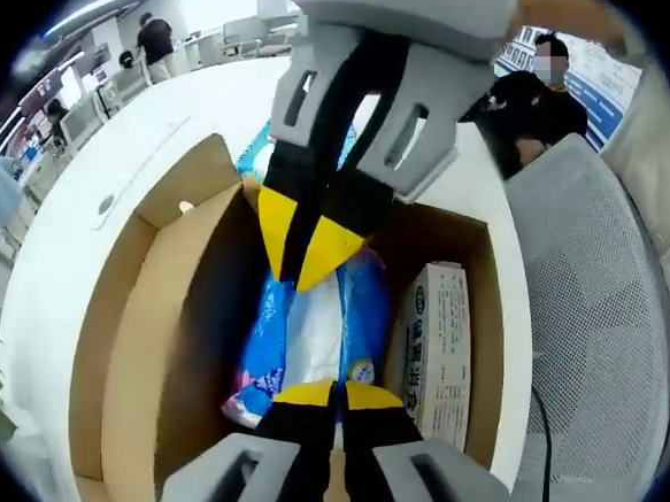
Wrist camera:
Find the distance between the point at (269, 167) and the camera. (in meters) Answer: 0.099 meters
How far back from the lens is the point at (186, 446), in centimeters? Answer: 7.8 centimeters
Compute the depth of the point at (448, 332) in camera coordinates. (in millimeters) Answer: 116 millimeters
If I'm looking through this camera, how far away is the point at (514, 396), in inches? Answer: 5.7 inches
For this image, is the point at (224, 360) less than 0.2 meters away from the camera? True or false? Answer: True
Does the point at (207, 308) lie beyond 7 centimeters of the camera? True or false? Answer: True
